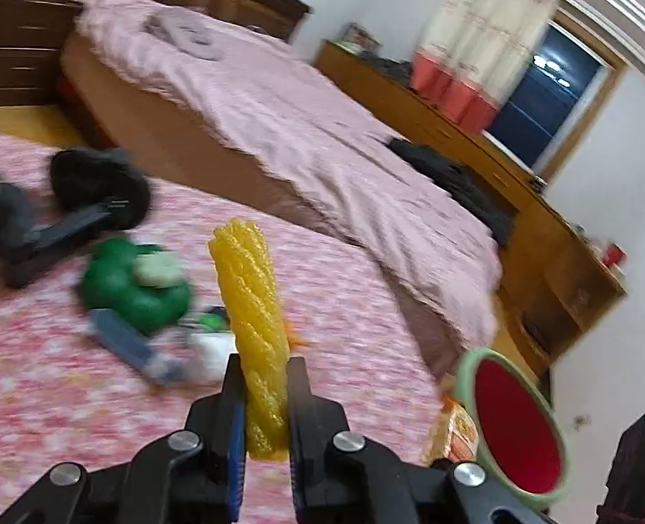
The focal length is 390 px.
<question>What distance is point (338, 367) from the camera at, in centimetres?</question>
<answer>~36.7 cm</answer>
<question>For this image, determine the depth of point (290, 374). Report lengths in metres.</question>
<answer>~0.107 m</answer>
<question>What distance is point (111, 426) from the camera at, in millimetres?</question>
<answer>~201 mm</answer>
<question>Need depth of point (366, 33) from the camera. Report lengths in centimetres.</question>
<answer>~335.3 cm</answer>
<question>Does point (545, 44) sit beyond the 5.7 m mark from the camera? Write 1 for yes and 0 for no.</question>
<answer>0</answer>
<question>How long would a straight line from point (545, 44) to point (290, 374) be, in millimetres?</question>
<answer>~4036 mm</answer>
